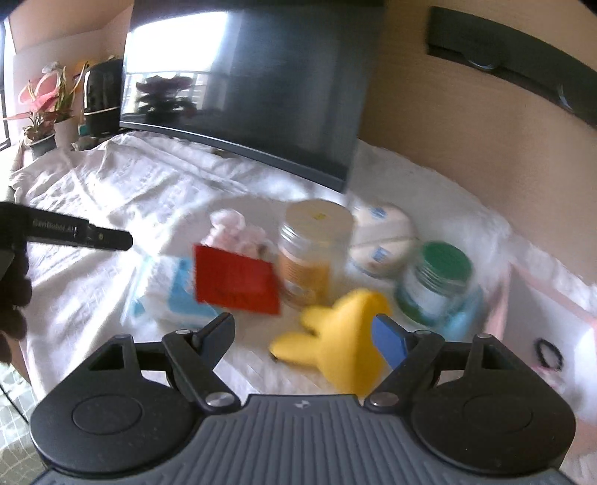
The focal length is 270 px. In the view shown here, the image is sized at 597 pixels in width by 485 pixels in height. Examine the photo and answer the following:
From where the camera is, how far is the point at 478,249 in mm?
337

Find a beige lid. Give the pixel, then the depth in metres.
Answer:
[318, 219], 0.265 metres

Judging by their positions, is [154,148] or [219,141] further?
[154,148]

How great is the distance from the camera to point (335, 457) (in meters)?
0.040

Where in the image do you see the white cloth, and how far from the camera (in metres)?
[112, 194], 0.414 metres

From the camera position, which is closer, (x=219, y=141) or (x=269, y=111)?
(x=269, y=111)

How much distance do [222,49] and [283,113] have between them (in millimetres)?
183

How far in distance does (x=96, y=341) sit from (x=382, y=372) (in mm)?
288

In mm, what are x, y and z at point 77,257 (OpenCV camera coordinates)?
(-324, 9, 315)

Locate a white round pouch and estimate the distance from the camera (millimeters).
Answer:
[383,239], 333 millimeters

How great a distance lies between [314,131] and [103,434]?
367mm

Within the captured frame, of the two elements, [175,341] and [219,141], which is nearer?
[175,341]

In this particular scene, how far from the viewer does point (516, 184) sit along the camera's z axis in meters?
0.306

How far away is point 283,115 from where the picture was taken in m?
0.360

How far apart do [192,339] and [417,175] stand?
0.388m

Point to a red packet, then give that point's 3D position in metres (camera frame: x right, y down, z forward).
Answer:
(237,282), at (-0.061, 0.031, 0.277)

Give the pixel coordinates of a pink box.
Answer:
(541, 332)

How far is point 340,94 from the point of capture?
0.298 m

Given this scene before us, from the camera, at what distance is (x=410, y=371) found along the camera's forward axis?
0.067m

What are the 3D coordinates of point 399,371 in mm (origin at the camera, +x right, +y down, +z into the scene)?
(27, 33, 67)

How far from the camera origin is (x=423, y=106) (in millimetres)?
347

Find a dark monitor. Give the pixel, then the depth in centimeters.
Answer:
[254,82], 36.3 centimeters

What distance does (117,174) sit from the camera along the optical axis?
0.457m
